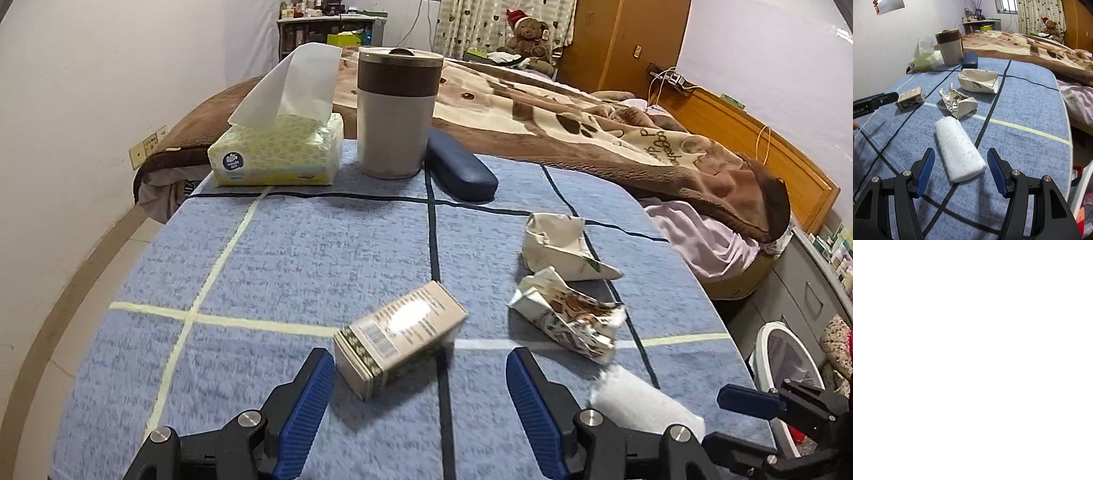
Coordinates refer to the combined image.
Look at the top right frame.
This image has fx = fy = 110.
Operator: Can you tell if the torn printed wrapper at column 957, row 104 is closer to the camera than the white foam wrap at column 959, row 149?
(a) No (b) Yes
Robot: a
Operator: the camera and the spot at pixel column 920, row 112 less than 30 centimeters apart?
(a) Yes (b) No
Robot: a
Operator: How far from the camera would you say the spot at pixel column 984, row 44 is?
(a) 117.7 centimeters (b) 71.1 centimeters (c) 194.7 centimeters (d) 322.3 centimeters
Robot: b
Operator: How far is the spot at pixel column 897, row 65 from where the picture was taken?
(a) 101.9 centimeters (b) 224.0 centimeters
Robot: a
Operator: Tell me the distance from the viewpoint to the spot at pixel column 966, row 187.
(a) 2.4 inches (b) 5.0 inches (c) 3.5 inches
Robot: b
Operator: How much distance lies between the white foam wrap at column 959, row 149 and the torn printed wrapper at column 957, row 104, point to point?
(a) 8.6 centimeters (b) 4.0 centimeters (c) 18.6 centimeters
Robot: a
